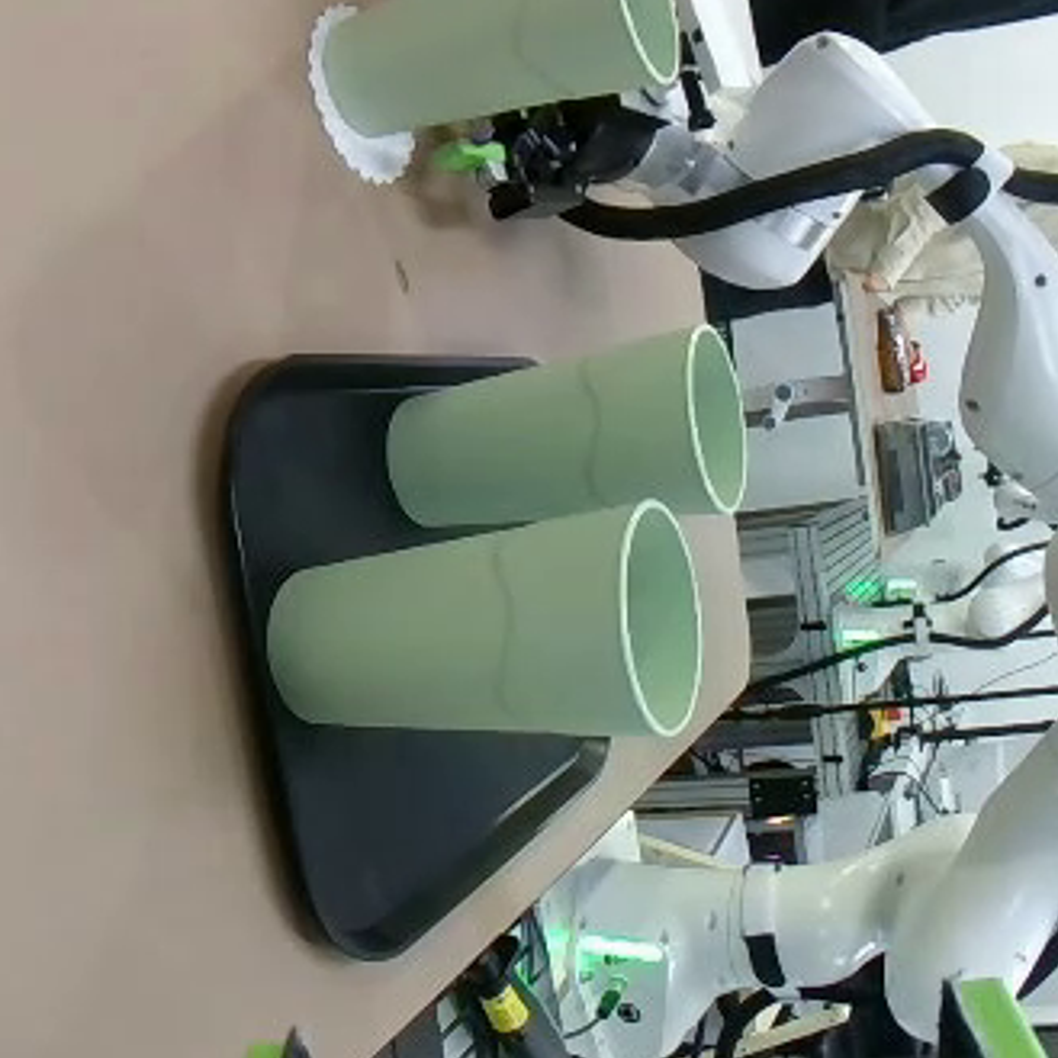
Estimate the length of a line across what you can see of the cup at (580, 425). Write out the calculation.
True span ≈ 16.3 cm
Opposite edges: (389, 435), (742, 418)
Apparent span = √((742 − 389)² + (435 − 418)²) = 353 px
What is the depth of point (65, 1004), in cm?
33.0
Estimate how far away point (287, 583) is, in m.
0.45
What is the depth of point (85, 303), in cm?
36.2
